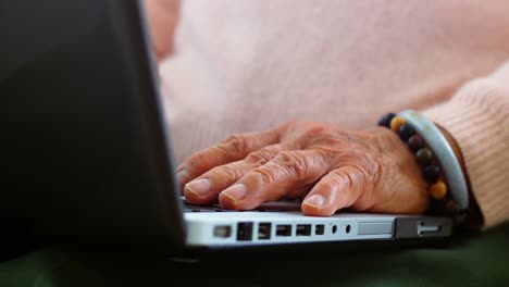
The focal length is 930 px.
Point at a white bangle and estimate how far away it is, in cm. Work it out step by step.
Position in the image: (442, 157)
Edge pixels: (413, 111), (468, 207)
Span in the image = √((468 − 413)² + (207 − 111)²) = 111 px
Actual span ≈ 7.8 cm
Depth = focal length × actual span / span in the image = 930 × 7.8 / 111 = 65.4 cm
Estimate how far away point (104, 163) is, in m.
0.46
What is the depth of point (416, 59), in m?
0.77
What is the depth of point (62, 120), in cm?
46.1
